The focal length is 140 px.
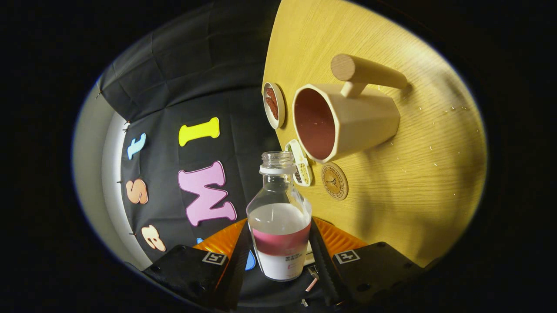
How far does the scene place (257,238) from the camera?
0.362 feet

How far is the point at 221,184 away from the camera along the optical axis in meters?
0.660

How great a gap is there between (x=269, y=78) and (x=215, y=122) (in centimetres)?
45.2

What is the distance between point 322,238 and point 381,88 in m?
0.199

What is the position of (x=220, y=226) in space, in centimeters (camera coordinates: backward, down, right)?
(-59.3, 36.8, -31.2)

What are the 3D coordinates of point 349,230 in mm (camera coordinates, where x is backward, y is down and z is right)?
(-281, 190, 161)

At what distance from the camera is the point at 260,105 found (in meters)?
0.845

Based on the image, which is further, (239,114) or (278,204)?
(239,114)

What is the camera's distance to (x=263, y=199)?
0.380 feet

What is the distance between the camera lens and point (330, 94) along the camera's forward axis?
0.086 meters

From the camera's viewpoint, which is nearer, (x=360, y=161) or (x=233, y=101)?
(x=360, y=161)

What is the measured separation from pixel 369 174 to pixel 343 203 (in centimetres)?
11.9

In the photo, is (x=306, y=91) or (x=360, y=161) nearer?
(x=306, y=91)

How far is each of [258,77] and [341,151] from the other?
1.021 metres

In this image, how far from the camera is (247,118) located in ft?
2.627

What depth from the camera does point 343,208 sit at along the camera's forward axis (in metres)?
0.295

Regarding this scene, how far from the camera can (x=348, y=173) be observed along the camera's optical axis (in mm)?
258
